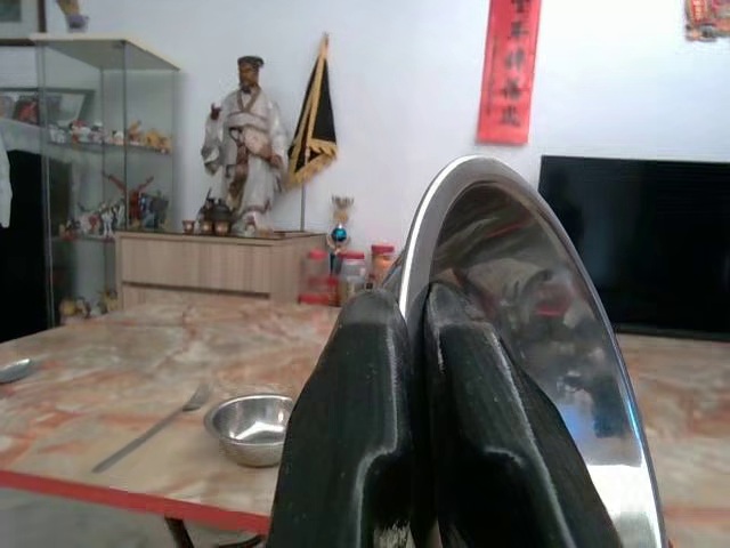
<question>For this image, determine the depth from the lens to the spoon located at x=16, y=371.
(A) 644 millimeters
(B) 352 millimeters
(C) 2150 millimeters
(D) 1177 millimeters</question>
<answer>A</answer>
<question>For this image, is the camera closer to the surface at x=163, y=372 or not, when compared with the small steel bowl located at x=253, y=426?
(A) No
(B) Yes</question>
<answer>A</answer>
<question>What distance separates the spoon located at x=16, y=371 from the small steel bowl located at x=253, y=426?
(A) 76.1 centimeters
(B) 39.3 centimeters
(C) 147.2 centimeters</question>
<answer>B</answer>
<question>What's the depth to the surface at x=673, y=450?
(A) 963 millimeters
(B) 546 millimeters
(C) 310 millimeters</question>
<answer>B</answer>
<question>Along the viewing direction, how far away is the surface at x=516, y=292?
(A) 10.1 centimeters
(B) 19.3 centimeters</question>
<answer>B</answer>
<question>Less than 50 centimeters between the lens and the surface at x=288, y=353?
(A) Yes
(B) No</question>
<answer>B</answer>
